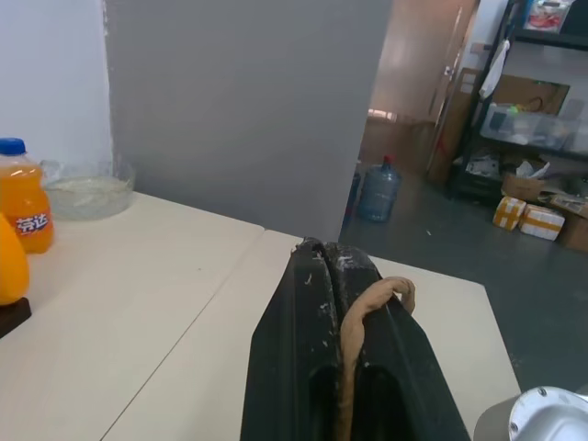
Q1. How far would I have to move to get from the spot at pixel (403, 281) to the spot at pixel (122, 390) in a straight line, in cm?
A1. The distance is about 35.9 cm.

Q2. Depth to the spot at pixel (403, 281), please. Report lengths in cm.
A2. Depth: 8.0 cm.

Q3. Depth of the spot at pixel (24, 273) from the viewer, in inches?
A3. Roughly 13.7 in from the viewpoint.

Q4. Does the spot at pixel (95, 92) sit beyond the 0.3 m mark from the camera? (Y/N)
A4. Y

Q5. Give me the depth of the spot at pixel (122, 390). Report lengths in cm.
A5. 34.6 cm or so.

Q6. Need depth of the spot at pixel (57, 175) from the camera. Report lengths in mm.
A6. Its depth is about 678 mm.

